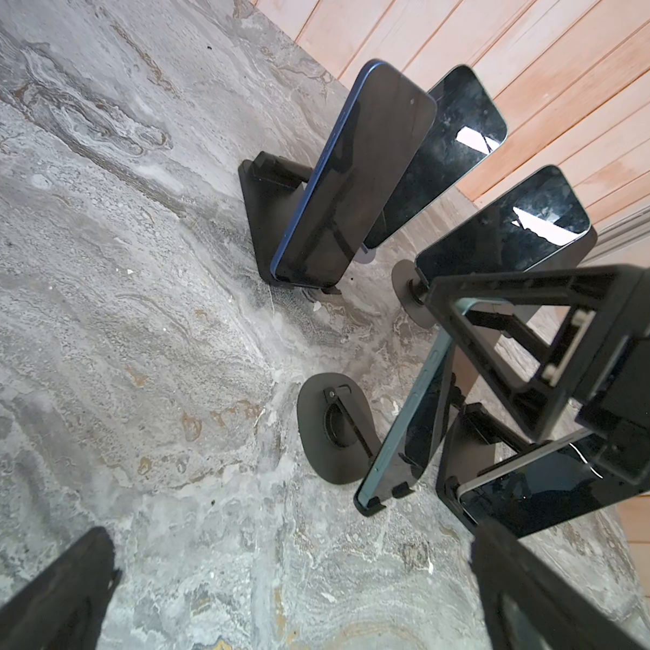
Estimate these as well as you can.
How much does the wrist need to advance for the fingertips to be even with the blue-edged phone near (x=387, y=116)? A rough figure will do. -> ~20 centimeters
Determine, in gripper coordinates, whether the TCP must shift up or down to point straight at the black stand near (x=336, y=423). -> down
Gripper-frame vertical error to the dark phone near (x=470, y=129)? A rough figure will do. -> 9 centimeters up
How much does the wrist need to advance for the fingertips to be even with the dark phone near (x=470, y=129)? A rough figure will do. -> ~29 centimeters
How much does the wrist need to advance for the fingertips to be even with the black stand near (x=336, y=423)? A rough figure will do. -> ~17 centimeters
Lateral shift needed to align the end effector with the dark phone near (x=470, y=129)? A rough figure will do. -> 15 centimeters to the right
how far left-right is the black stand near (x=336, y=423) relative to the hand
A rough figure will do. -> 4 centimeters to the right
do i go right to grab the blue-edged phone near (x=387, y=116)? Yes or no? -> yes
